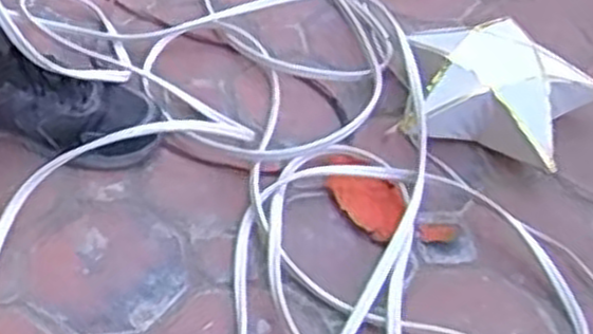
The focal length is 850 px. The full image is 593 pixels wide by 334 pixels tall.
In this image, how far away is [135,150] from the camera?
91.3 cm

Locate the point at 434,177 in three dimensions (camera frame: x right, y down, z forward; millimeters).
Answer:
(151, 11, 943)

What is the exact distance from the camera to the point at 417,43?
1020 millimetres

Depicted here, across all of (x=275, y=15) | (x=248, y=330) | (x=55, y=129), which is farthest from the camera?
(x=275, y=15)

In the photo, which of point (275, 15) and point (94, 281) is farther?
point (275, 15)

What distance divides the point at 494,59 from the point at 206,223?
14.97 inches

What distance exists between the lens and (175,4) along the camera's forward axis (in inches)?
44.36

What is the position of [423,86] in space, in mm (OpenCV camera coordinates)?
(145, -93, 983)

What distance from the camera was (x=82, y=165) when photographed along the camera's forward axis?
0.895 m

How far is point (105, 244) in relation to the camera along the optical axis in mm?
834

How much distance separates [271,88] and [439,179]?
0.762ft

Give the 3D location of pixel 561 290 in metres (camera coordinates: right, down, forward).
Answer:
(0.259, 0.120, 0.860)

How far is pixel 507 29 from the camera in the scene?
106.3 centimetres

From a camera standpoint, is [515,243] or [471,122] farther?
[471,122]

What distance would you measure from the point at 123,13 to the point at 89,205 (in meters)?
0.330

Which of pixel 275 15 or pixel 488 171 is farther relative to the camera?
pixel 275 15

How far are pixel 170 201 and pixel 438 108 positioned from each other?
1.144 ft

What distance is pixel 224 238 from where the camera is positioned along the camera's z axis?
2.804ft

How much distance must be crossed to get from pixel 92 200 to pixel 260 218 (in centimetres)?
17.8

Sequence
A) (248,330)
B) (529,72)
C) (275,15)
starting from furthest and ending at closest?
(275,15) → (529,72) → (248,330)

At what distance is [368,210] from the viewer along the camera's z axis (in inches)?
35.02

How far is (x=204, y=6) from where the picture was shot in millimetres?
1125

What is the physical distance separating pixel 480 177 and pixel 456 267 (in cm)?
14.8
